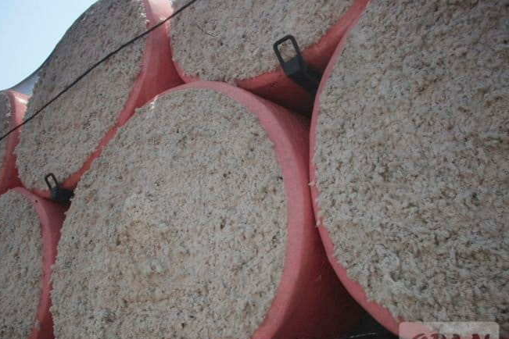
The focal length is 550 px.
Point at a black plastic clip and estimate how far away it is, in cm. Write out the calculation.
Location: (298, 66)
Edge pixels: (277, 40), (316, 91)
Apparent size = √((316 − 277)² + (91 − 40)²) = 64 px
True size ≈ 43.6 cm
Distance from the camera = focal length × true size ÷ apparent size = 550 × 43.6 ÷ 64 = 374.7 cm
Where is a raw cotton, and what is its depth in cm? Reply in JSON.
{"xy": [170, 240], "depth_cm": 386.6}
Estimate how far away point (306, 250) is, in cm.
324.4
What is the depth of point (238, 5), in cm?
420.9
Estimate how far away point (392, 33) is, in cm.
323.3
